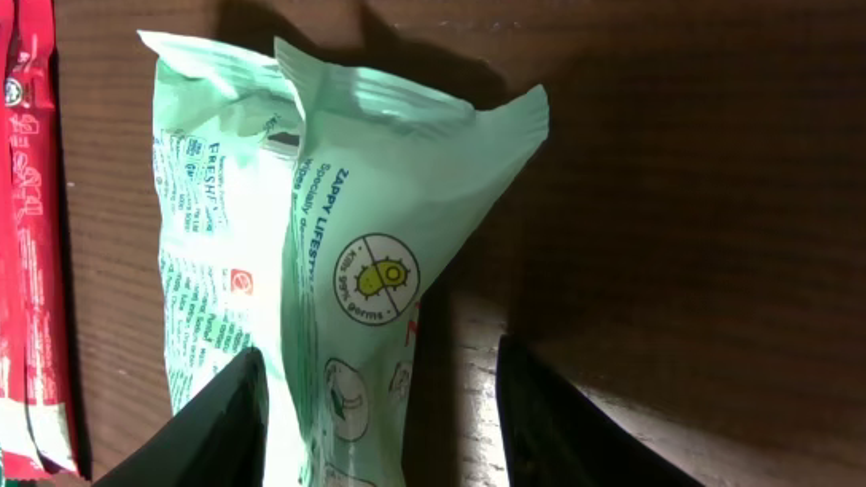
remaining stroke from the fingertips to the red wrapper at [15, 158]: 0.07 meters.
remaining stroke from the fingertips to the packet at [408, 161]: 0.01 meters.
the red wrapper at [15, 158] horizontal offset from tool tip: Left 0.10 meters.
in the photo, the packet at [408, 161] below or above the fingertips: Above.
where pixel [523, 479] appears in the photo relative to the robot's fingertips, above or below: Below.
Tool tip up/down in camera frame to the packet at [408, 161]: Up.
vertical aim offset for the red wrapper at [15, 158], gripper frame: Up 0.02 meters.
